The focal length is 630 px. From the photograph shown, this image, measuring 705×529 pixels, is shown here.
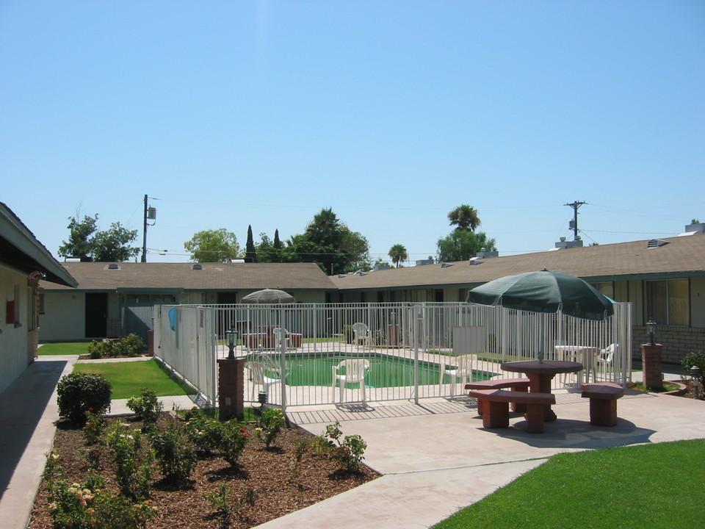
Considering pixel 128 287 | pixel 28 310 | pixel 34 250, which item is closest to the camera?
pixel 34 250

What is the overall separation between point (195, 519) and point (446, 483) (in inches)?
103

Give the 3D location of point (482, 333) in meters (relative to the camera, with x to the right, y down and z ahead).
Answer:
(2.63, 1.41, 12.77)

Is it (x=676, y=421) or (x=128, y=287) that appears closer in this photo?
(x=676, y=421)

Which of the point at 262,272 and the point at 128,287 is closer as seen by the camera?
the point at 128,287

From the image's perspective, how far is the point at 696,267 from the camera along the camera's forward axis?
16734mm

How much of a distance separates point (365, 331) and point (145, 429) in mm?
7333

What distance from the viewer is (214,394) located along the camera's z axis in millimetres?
11352

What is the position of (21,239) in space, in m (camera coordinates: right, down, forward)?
(-3.96, -0.29, 7.54)

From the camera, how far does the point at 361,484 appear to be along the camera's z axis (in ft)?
22.1

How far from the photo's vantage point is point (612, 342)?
569 inches

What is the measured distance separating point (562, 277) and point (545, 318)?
12.4 ft

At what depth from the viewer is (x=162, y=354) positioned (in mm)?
20141

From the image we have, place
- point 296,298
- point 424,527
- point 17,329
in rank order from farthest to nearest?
point 296,298, point 17,329, point 424,527

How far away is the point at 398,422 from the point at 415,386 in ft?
6.65

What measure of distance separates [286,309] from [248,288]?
74.1 ft

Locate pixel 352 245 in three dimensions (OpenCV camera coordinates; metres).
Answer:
(0.04, -2.19, 70.75)

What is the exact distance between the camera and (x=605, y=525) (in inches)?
209

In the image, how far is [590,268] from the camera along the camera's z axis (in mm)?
21031

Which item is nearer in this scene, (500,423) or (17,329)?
(500,423)

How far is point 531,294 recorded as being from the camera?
33.6 ft

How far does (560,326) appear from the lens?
1439 centimetres

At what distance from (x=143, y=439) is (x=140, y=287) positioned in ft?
72.1
